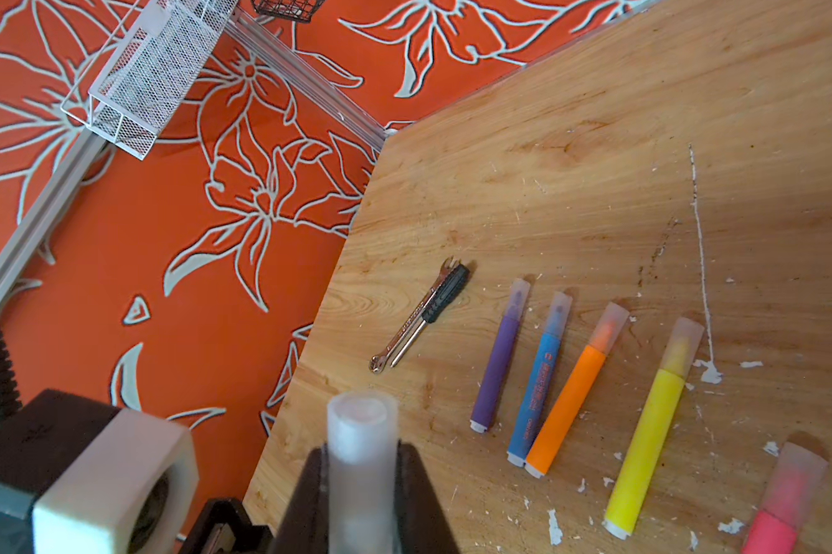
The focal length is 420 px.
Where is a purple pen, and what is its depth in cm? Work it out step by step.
Location: (503, 345)
Endpoints: (478, 432), (525, 280)
Size in pixels = sqrt((525 - 478)^2 + (432 - 280)^2) = 159 px
Physical size ≈ 13.5 cm
Depth = focal length * physical size / size in pixels = 420 * 13.5 / 159 = 35.7 cm
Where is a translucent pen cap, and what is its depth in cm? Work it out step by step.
Location: (685, 332)
Endpoints: (672, 372), (692, 320)
Size in pixels = sqrt((692 - 672)^2 + (372 - 320)^2) = 56 px
Physical size ≈ 3.5 cm
Depth = focal length * physical size / size in pixels = 420 * 3.5 / 56 = 26.2 cm
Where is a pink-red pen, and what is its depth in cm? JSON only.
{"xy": [798, 475], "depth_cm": 20.6}
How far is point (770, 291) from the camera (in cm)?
25.7
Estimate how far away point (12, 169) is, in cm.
57.1
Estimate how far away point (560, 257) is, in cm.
38.8
